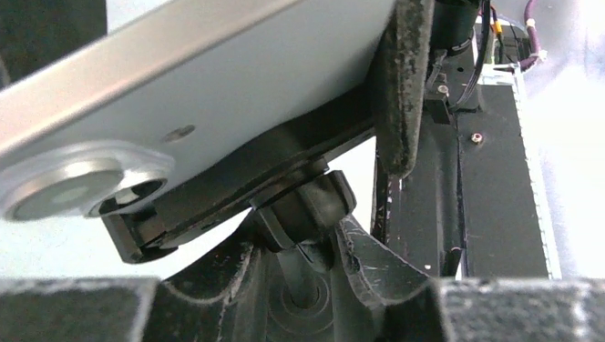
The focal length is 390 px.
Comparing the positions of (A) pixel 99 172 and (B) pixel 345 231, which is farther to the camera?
(B) pixel 345 231

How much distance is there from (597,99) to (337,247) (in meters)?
0.389

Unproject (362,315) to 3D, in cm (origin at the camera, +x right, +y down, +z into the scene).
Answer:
(1.0, 2.5, 6.8)

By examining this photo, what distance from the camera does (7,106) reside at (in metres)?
0.050

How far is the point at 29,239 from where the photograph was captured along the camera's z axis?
32.1cm

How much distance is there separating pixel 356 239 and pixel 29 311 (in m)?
0.078

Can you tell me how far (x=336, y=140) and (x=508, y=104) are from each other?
334mm

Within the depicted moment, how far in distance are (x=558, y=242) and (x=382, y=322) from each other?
0.312 metres

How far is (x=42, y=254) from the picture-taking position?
0.314 m

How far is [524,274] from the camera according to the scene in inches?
11.21

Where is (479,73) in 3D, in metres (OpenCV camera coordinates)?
(0.170, -0.094, 0.368)

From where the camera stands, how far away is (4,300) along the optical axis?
3.4cm

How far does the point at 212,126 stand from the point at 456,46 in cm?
36.9

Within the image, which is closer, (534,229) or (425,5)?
(425,5)

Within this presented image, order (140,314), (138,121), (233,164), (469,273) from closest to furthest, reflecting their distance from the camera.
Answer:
1. (140,314)
2. (138,121)
3. (233,164)
4. (469,273)

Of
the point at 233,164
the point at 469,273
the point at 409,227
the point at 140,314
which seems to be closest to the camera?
the point at 140,314

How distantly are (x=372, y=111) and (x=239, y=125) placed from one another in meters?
0.031

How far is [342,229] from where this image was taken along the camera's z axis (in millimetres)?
109

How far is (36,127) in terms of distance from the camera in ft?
0.163

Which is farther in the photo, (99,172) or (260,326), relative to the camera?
(260,326)

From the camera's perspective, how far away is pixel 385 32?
0.231ft

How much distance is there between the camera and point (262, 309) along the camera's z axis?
10.3 centimetres

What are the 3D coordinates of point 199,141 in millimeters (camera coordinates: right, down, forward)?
(-20, -6, 78)
